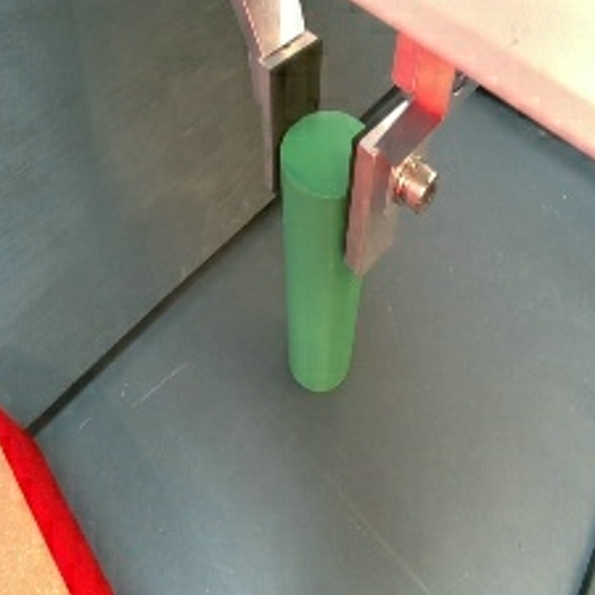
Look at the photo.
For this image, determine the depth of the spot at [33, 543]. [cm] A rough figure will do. 13cm
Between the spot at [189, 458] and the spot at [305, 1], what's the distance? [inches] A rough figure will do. 9in
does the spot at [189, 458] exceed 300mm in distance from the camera no
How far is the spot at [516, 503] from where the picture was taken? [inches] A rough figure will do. 7in
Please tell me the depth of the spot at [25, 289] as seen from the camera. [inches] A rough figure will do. 7in
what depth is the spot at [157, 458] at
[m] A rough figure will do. 0.19m
